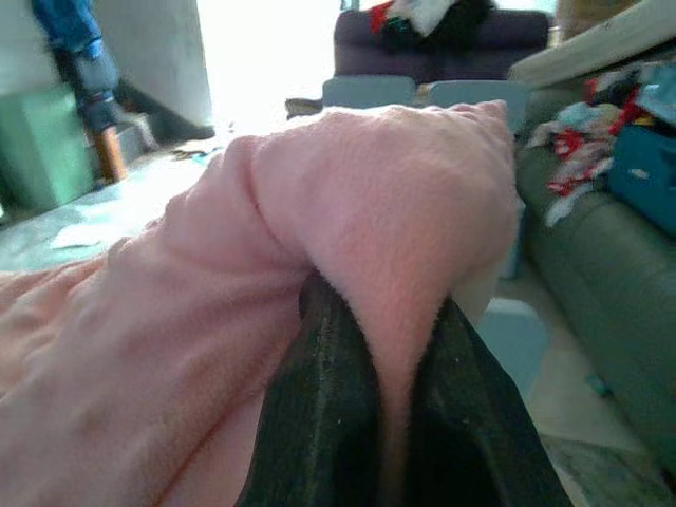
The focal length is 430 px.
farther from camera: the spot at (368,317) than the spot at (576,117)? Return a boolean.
false
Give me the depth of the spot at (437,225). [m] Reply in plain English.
Along the camera's viewing axis, the spot at (437,225) is 0.071m out.
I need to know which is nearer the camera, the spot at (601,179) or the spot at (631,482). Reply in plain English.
Between the spot at (601,179) and the spot at (631,482), the one more in the foreground is the spot at (631,482).
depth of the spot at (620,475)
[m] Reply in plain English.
The spot at (620,475) lies at roughly 0.946m from the camera.
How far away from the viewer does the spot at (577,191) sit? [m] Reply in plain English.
Seen from the camera, the spot at (577,191) lies at a depth of 1.222m.
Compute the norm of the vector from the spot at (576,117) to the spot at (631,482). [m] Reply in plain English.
Measured point to point, the spot at (576,117) and the spot at (631,482) are 0.983m apart.
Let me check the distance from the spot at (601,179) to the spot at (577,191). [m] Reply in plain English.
distance from the spot at (601,179) to the spot at (577,191) is roughly 0.067m
